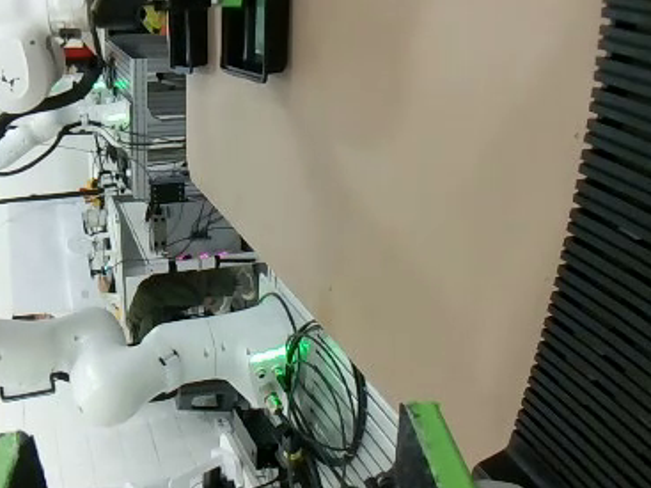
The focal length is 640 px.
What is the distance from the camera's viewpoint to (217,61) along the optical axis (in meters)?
0.906

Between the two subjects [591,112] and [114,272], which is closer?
[591,112]

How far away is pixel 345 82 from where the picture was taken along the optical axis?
0.572m

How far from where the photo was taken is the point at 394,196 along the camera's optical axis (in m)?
0.520

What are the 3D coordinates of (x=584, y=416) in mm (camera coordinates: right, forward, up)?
(142, 321, -91)

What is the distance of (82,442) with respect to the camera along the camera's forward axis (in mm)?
3249

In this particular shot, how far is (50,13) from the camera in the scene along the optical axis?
25.80 inches

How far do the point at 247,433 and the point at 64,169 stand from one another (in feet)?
6.972

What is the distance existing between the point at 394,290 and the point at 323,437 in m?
0.584

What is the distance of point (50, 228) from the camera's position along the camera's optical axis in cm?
257.4

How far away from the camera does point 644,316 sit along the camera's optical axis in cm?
28.3

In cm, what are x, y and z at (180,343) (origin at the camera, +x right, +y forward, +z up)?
(-23.8, 103.0, -16.4)

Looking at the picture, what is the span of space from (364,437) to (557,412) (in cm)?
61.1

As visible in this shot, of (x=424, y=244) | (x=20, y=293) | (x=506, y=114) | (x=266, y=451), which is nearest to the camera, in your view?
(x=506, y=114)

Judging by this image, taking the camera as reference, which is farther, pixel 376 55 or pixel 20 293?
pixel 20 293

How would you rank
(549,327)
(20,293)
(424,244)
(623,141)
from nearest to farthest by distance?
(623,141) < (549,327) < (424,244) < (20,293)

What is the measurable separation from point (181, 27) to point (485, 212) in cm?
72.5

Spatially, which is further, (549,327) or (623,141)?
(549,327)

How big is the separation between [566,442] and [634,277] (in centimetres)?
10.5

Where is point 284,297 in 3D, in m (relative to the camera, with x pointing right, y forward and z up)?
(-0.072, 1.141, -0.095)

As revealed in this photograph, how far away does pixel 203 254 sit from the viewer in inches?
125.21

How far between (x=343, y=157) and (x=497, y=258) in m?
0.224

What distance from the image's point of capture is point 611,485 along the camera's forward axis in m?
0.302
